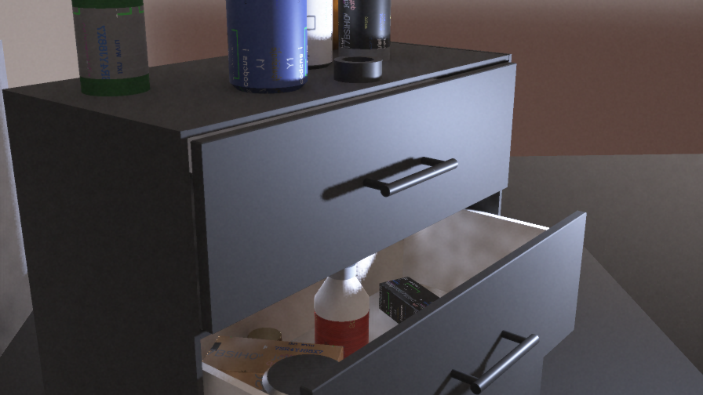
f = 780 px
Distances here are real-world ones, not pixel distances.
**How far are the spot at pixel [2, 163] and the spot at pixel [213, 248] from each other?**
About 106.5cm

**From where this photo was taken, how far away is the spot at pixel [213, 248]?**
About 58.4cm

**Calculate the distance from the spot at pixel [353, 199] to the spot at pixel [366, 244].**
About 5.5cm

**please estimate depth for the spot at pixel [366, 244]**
About 74.3cm

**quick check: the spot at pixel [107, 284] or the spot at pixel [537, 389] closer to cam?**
The spot at pixel [107, 284]

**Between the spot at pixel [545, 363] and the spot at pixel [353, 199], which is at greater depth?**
The spot at pixel [545, 363]

